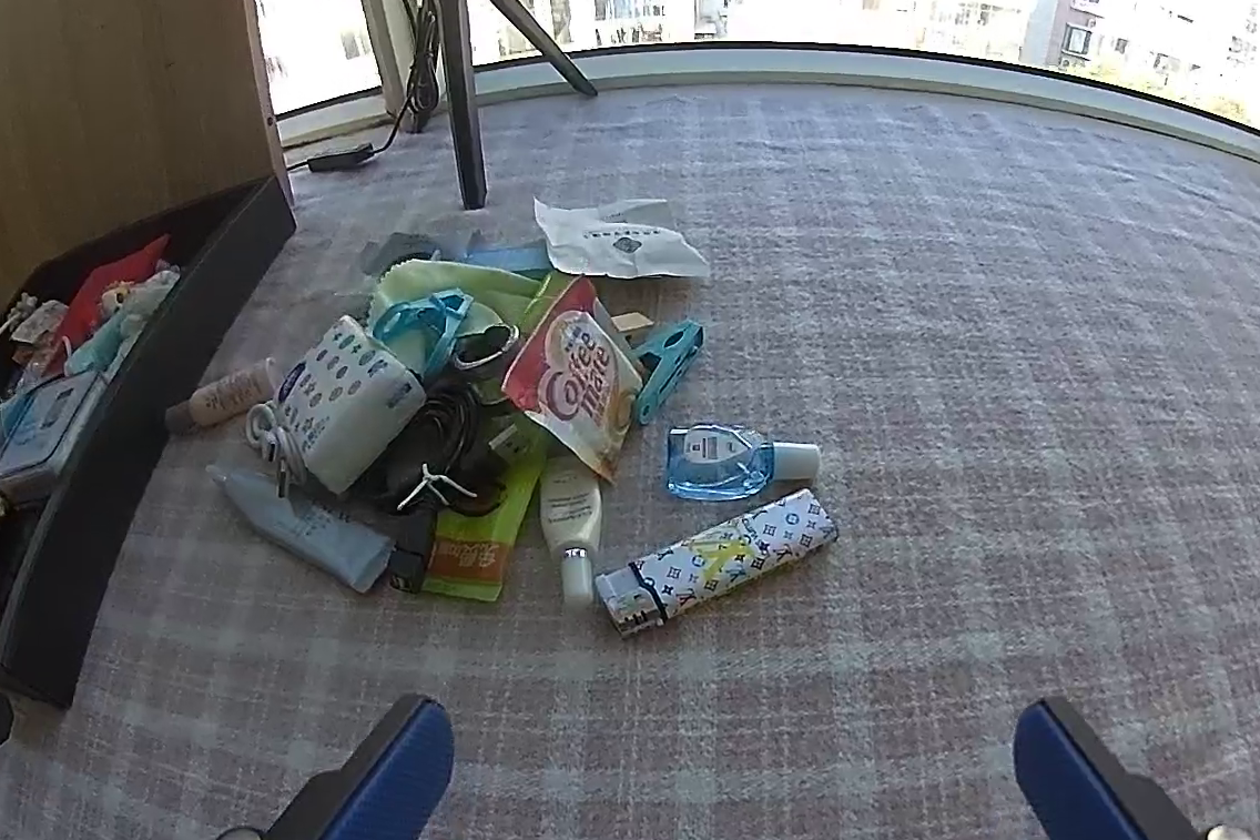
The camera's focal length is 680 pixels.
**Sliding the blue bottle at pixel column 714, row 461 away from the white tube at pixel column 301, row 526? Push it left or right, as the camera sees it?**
right

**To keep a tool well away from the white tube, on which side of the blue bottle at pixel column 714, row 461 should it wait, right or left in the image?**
right

